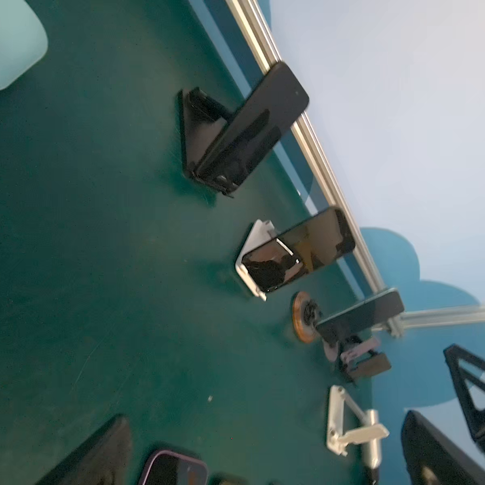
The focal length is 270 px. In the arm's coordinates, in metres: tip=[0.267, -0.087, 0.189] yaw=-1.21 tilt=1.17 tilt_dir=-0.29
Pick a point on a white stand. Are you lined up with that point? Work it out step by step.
White stand: pixel (264, 229)
Spot straight below the gripper: (51, 404)
Error right in the picture ≈ 0.239 m
Error up in the picture ≈ 0.225 m
Picture right, in the arm's axes = (cos(yaw), sin(yaw)) = (cos(-1.21), sin(-1.21)) = (0.353, -0.936)
Picture up, in the arm's axes = (-sin(yaw), cos(yaw)) = (0.936, 0.353)
Move = error right × picture right + error up × picture up = 0.239 × (0.353, -0.936) + 0.225 × (0.936, 0.353) = (0.295, -0.144) m
Goal = tip + move = (0.267, -0.087) + (0.295, -0.144) = (0.562, -0.231) m
Distance to move = √(0.295² + (-0.144)²) = 0.328 m
Lined up (within 0.02 m)? 0.328 ≥ 0.02, so no
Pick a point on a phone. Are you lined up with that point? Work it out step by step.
Phone: pixel (318, 241)
Spot straight below the gripper: (51, 404)
Error right in the picture ≈ 0.202 m
Error up in the picture ≈ 0.161 m
Picture right, in the arm's axes = (cos(yaw), sin(yaw)) = (cos(-1.21), sin(-1.21)) = (0.353, -0.936)
Picture up, in the arm's axes = (-sin(yaw), cos(yaw)) = (0.936, 0.353)
Move = error right × picture right + error up × picture up = 0.202 × (0.353, -0.936) + 0.161 × (0.936, 0.353) = (0.222, -0.132) m
Goal = tip + move = (0.267, -0.087) + (0.222, -0.132) = (0.489, -0.219) m
Distance to move = √(0.222² + (-0.132)²) = 0.258 m
Lined up (within 0.02 m)? 0.258 ≥ 0.02, so no
